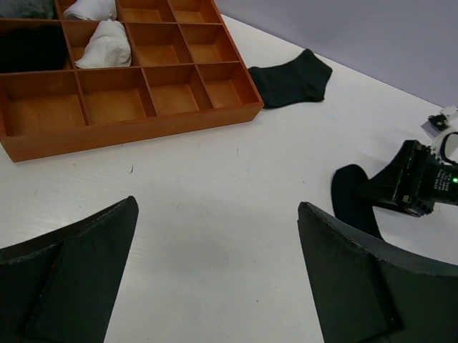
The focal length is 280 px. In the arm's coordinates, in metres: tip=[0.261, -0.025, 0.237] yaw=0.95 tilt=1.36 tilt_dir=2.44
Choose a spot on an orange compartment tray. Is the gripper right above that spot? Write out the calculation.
Orange compartment tray: pixel (187, 82)
Going straight down, the gripper lands at: (153, 265)
Offset right in the image ~ 0.014 m
Offset up in the image ~ 0.289 m
Image right, in the arm's axes = (cos(yaw), sin(yaw)) = (cos(0.95), sin(0.95)) = (0.582, 0.813)
Image up, in the arm's axes = (-sin(yaw), cos(yaw)) = (-0.813, 0.582)
Move = offset right * image right + offset up * image up = 0.014 * (0.582, 0.813) + 0.289 * (-0.813, 0.582) = (-0.227, 0.180) m
Target = tip + move = (0.261, -0.025) + (-0.227, 0.180) = (0.034, 0.155) m
Distance to move = sqrt((-0.227)**2 + 0.180**2) = 0.290 m
Lined up (within 0.02 m)? 0.290 >= 0.02, so no
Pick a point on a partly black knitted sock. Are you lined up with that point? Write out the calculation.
Partly black knitted sock: pixel (29, 49)
Going straight down, the gripper lands at: (153, 265)
Offset right in the image ~ -0.196 m
Offset up in the image ~ 0.251 m
Image right, in the arm's axes = (cos(yaw), sin(yaw)) = (cos(0.95), sin(0.95)) = (0.582, 0.813)
Image up, in the arm's axes = (-sin(yaw), cos(yaw)) = (-0.813, 0.582)
Move = offset right * image right + offset up * image up = -0.196 * (0.582, 0.813) + 0.251 * (-0.813, 0.582) = (-0.318, -0.013) m
Target = tip + move = (0.261, -0.025) + (-0.318, -0.013) = (-0.057, -0.038) m
Distance to move = sqrt((-0.318)**2 + (-0.013)**2) = 0.318 m
Lined up (within 0.02 m)? 0.318 >= 0.02, so no
